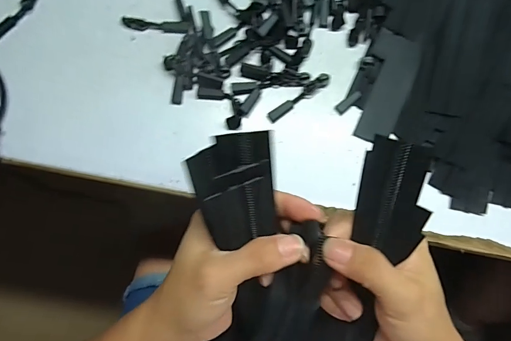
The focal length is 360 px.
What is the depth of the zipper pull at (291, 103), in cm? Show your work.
Edges: (268, 119), (329, 76)
Real size: about 6.5 cm
Size in the image = sqrt((329 - 268)^2 + (119 - 76)^2) = 75 px
Depth = focal length * real size / size in the image = 360 * 6.5 / 75 = 31.2 cm
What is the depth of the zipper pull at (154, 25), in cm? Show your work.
Edges: (121, 23), (188, 28)
Real size: about 5.9 cm
Size in the image = sqrt((188 - 121)^2 + (28 - 23)^2) = 67 px
Depth = focal length * real size / size in the image = 360 * 5.9 / 67 = 31.7 cm
